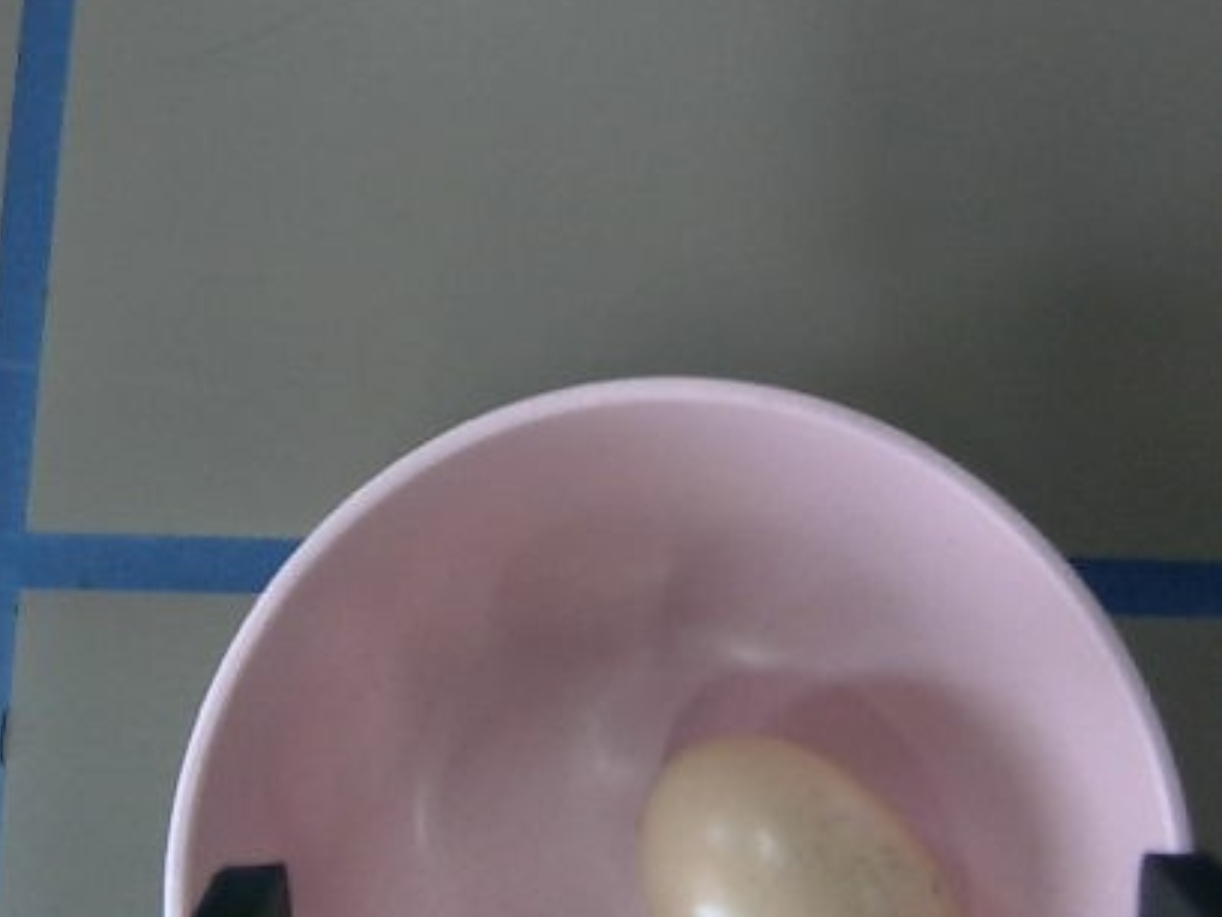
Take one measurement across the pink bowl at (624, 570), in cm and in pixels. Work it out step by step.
Actual size ~ 13.1 cm
Edge pixels: (190, 744), (1163, 744)
Apparent size = 1163 - 190 = 973 px
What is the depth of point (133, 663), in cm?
24.1
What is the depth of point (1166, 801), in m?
0.18
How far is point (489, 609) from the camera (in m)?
0.22
